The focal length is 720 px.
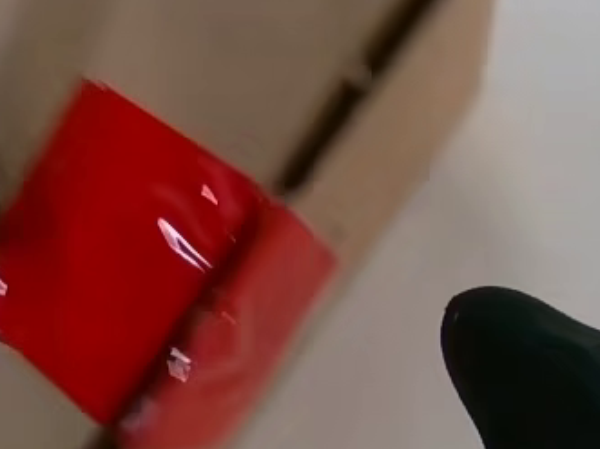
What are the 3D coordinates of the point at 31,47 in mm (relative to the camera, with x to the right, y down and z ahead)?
(-50, -33, 128)

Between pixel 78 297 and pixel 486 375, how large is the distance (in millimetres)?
59

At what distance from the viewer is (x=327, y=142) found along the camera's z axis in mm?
111

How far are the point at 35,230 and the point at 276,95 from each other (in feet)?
0.145

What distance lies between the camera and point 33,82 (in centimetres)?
12.6

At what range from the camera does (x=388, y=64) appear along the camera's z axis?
4.41 inches

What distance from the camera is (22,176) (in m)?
0.118

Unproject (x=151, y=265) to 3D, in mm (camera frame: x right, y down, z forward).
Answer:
(-22, 6, 105)

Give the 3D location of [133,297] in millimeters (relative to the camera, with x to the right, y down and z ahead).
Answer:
(-25, 11, 104)

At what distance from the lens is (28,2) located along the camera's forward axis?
13.1 cm

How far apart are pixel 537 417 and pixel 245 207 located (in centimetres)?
4.7

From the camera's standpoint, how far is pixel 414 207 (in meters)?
0.158

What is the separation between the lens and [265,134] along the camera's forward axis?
0.111 metres

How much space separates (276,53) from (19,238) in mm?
51

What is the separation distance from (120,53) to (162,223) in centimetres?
3.5

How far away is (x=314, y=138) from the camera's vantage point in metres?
0.110

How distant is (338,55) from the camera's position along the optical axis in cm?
11.0
